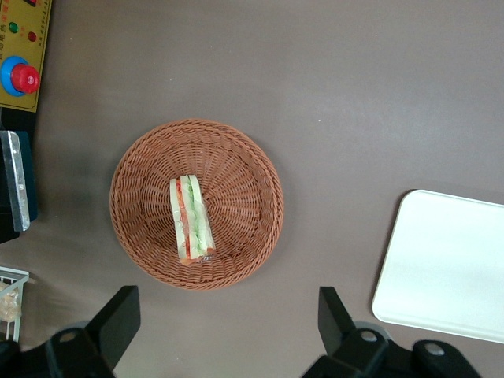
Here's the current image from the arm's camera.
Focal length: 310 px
<question>What is the vector from the point where the gripper's fingertips close together to the sandwich? Camera axes: x right, y up, z backward. Unit: cm.</question>
<answer>(-8.6, 1.1, -31.5)</answer>
